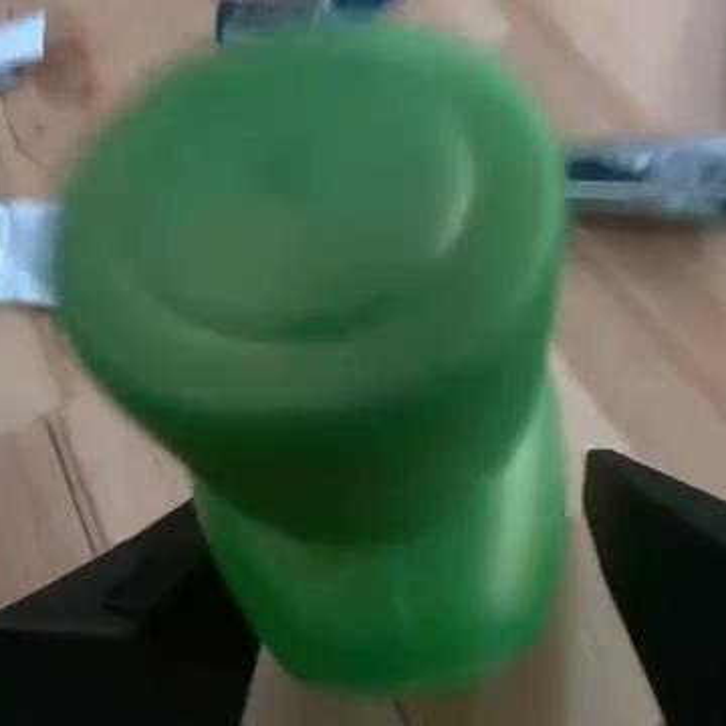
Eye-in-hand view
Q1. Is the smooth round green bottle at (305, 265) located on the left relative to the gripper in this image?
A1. Yes.

